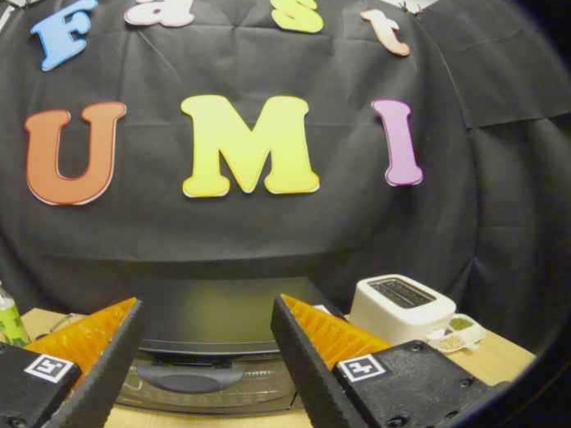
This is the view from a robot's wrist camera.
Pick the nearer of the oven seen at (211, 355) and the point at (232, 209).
the oven seen at (211, 355)
